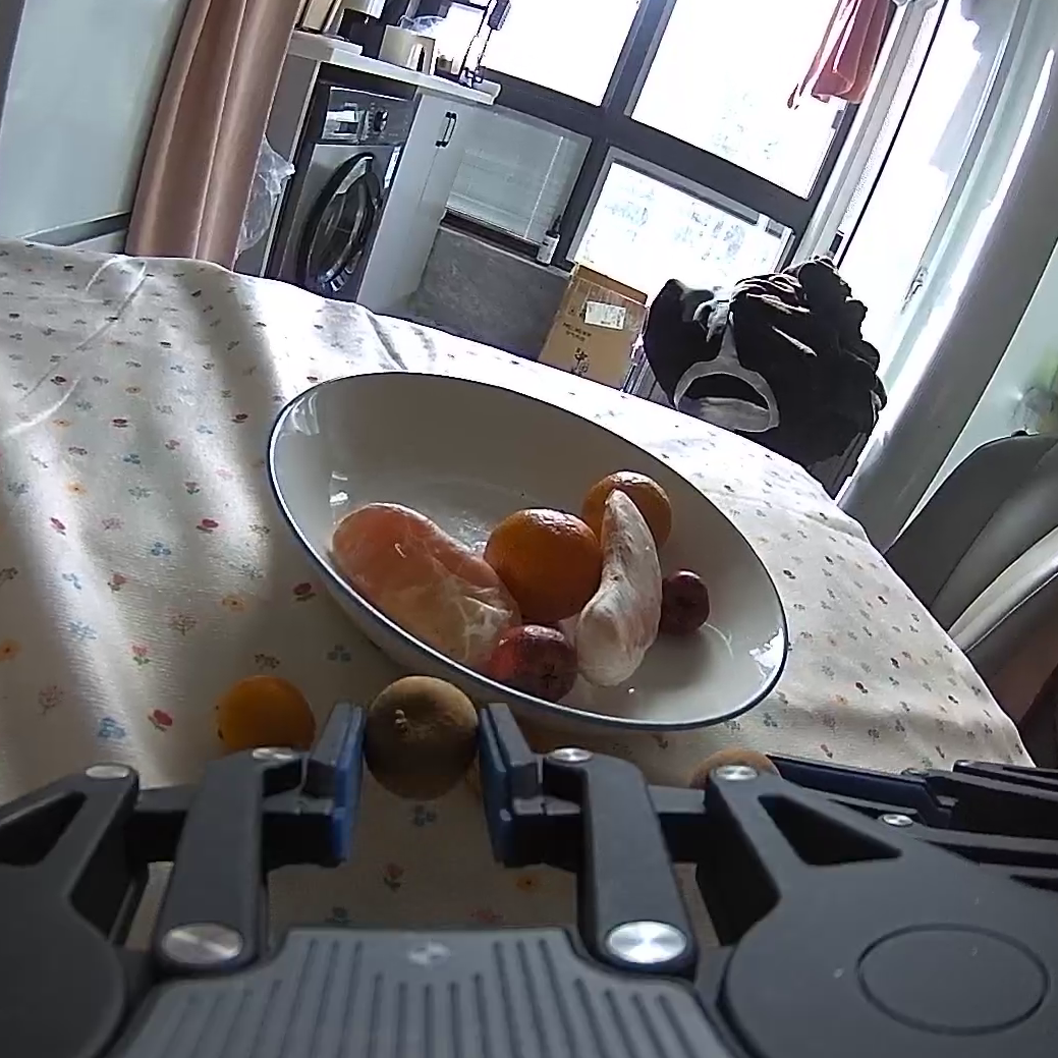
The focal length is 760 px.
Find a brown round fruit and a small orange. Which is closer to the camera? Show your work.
Brown round fruit: pixel (424, 749), depth: about 13.1 cm
Small orange: pixel (263, 714), depth: about 18.6 cm
Depths: 13.1 < 18.6
Closer to the camera: brown round fruit
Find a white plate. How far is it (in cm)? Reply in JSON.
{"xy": [332, 434], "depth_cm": 29.5}
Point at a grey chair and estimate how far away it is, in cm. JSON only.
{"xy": [1045, 525], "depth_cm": 86.5}
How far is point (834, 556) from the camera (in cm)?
42.7
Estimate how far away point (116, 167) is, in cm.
97.2
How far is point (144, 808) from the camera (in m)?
0.090
